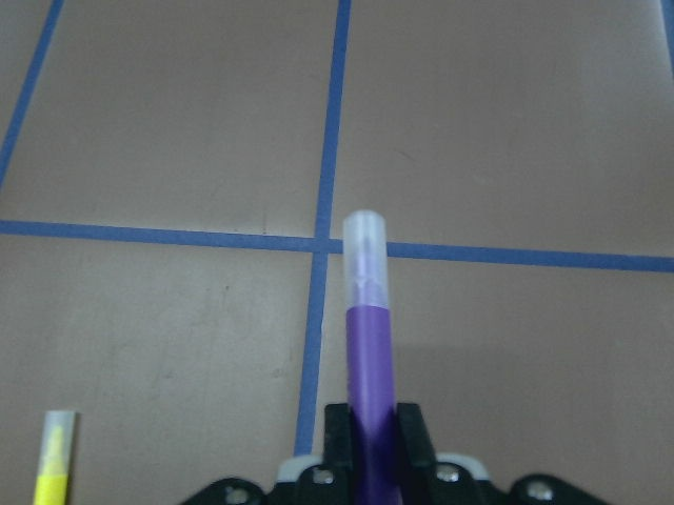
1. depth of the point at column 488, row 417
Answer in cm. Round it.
approx. 28 cm
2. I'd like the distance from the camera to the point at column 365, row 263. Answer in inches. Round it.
approx. 7 in
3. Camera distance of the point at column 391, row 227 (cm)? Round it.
approx. 32 cm
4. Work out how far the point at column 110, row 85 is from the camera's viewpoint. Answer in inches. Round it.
approx. 15 in
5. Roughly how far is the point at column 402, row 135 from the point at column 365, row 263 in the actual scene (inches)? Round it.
approx. 7 in
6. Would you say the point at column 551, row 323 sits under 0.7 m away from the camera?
yes
